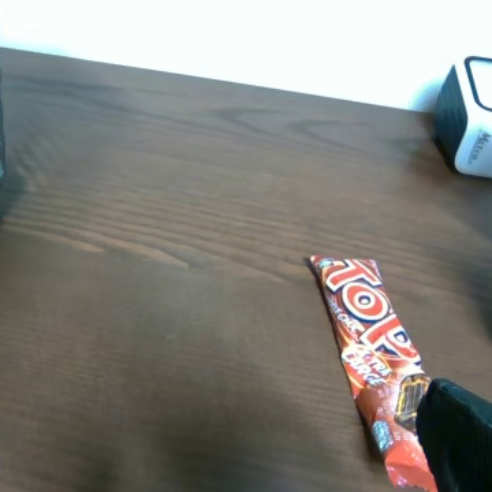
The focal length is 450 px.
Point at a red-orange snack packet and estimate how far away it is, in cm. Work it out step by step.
Location: (388, 381)
Opposite edges: (349, 380), (420, 358)
Size in the image = √((420 - 349)² + (380 - 358)²) = 74 px
Real size ≈ 4.2 cm
Depth = focal length · real size / size in the image = 450 · 4.2 / 74 = 25.5 cm
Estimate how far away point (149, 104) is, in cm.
50.4
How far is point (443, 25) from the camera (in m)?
0.520
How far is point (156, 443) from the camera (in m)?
0.227
